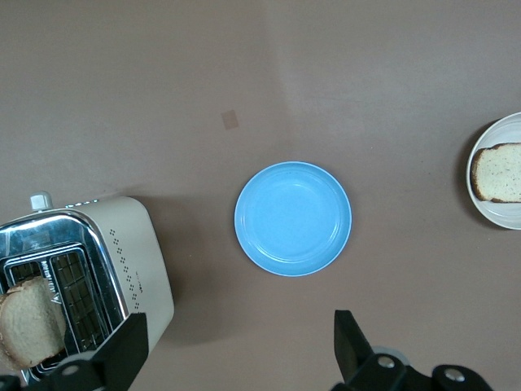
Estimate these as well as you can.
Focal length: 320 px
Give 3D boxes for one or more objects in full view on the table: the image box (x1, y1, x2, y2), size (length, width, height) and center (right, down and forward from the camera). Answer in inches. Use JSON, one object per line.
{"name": "blue plate", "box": [234, 161, 352, 276], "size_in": [7.7, 7.5, 0.7], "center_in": [2.2, 1.7, 21.6]}

